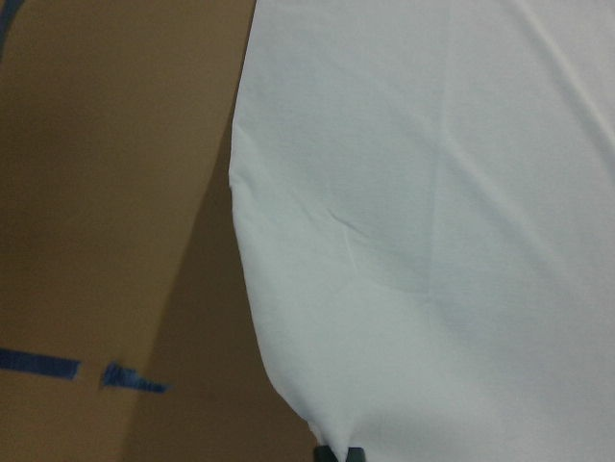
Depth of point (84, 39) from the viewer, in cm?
Roughly 26.9cm from the viewpoint.

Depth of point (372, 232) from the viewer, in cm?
Roughly 28.7cm from the viewpoint.

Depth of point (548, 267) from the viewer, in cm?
Roughly 30.9cm from the viewpoint.

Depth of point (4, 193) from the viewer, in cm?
Roughly 24.4cm from the viewpoint.

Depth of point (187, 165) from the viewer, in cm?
Roughly 26.8cm from the viewpoint.

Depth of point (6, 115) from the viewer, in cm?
Roughly 25.1cm from the viewpoint.

